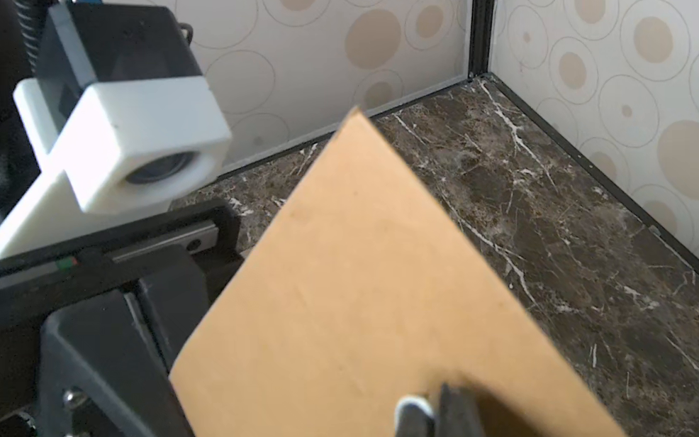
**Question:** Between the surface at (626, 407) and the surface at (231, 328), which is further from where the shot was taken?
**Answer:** The surface at (626, 407)

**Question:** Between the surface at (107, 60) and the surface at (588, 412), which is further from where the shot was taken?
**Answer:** The surface at (107, 60)

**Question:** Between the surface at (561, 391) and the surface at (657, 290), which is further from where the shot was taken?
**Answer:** The surface at (657, 290)

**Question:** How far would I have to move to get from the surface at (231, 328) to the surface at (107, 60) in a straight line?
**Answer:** About 6.9 centimeters

